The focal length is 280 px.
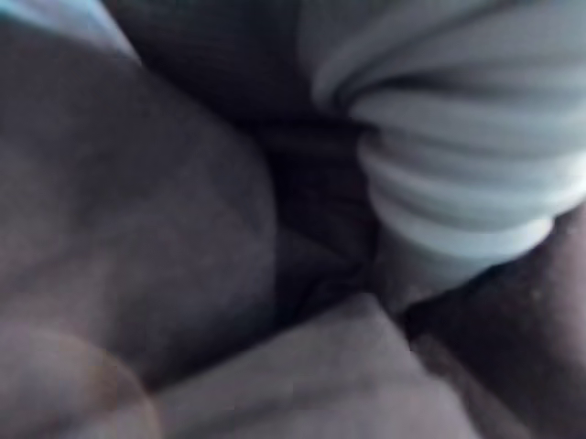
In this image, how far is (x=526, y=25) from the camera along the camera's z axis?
0.08m

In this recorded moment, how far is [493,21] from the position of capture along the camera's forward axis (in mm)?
86

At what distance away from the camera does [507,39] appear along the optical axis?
8.7cm

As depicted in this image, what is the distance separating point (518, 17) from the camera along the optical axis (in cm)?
8.2

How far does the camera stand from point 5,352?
0.11 m

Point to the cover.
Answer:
[459,182]

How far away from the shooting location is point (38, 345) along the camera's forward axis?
0.395ft

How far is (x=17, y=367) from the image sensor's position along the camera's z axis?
113 mm

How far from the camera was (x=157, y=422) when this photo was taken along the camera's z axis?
0.351 ft
